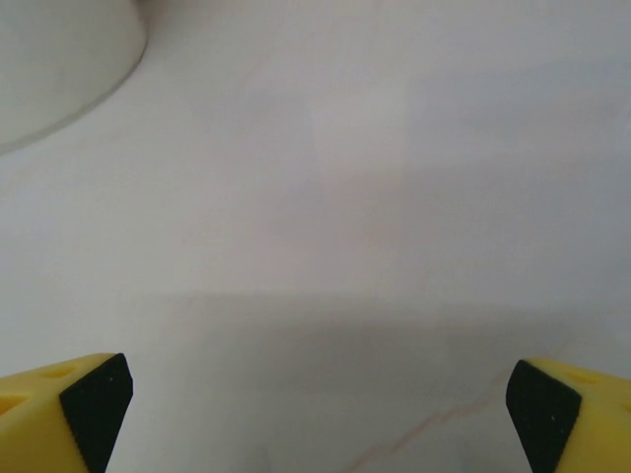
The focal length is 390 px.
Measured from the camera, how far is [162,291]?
176 mm

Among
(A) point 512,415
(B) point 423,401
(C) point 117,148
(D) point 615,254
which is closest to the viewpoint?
(A) point 512,415

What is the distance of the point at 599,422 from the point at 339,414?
8.6cm

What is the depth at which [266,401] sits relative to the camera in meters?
0.141

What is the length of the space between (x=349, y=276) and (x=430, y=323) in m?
0.038

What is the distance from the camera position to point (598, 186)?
175 millimetres

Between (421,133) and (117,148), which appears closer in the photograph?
(421,133)

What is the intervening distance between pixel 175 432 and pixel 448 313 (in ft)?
0.363

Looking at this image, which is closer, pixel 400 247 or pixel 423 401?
pixel 423 401

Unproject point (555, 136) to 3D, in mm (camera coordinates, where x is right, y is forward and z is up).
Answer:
(124, 197, 51)

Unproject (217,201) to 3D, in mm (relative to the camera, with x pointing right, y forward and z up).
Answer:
(-51, 204, 18)

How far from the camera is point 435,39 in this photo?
26.6cm

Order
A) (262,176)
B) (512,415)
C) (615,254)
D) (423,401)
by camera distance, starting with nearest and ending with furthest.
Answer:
(512,415)
(423,401)
(615,254)
(262,176)

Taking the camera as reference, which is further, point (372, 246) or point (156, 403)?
point (372, 246)

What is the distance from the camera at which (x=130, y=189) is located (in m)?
0.221

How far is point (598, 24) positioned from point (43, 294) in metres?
0.361

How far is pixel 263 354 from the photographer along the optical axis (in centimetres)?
15.1

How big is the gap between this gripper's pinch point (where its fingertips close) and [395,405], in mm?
54

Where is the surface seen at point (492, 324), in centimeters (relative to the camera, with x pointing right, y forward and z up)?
(6.7, 14.5, -3.3)

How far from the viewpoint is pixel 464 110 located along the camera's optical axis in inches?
8.58

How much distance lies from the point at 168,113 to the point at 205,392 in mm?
191

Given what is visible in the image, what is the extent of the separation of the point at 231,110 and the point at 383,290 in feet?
0.527

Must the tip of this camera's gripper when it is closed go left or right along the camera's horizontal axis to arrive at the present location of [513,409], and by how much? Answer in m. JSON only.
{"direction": "right", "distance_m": 0.047}

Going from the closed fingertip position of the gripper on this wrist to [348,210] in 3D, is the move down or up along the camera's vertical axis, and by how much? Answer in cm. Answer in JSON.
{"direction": "up", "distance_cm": 4.6}

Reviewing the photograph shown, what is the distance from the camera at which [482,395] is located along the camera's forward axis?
0.131 meters

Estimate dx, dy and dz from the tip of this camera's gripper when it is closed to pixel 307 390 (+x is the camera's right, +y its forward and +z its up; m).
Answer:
(-0.004, 0.047, -0.023)

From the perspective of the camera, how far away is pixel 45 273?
0.633 ft
